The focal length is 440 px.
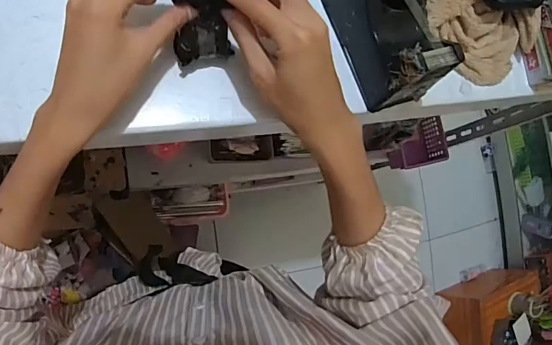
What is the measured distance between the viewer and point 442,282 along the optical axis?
1608mm

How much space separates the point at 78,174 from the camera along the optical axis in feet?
1.848

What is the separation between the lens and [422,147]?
0.881 metres

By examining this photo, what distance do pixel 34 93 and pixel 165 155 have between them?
0.456m

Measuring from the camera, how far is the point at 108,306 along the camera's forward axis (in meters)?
0.535

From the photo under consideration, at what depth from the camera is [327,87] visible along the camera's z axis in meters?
0.282

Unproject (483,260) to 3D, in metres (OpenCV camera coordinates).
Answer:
(0.868, 0.384, 1.653)

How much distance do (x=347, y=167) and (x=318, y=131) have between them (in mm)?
39

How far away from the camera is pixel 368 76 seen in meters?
0.335

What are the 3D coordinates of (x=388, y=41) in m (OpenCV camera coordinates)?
(0.086, -0.093, 0.308)

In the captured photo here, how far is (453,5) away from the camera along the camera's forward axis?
14.20 inches

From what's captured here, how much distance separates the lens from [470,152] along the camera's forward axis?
1.686 metres

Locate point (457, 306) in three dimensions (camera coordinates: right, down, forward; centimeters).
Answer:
(66.6, 49.1, 144.0)

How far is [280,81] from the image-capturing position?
276 mm
